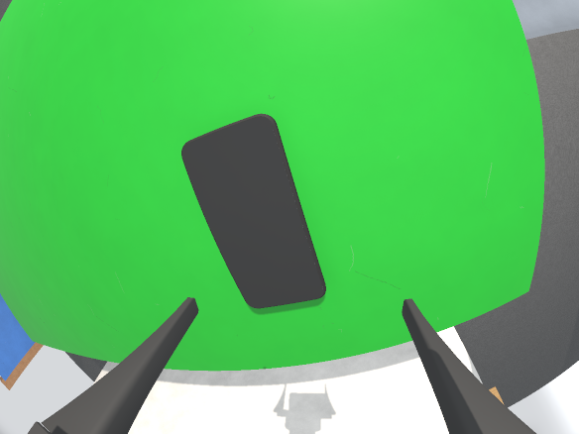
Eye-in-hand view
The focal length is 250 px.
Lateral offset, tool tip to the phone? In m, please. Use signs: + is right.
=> -0.035
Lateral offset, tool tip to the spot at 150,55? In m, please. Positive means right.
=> -0.116
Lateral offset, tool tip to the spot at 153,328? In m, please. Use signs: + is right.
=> -0.191
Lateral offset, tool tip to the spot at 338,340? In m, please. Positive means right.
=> 0.027
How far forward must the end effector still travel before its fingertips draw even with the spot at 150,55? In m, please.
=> 0.082
